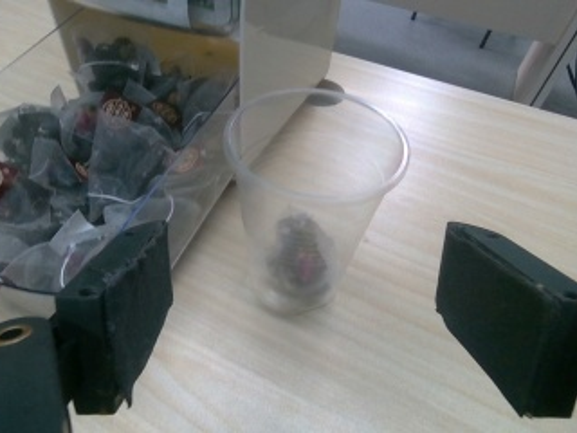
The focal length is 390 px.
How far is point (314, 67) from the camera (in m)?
0.299
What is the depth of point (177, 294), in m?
0.206
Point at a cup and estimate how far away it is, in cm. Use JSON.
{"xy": [318, 148], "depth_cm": 19.2}
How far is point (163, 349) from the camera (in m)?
0.186
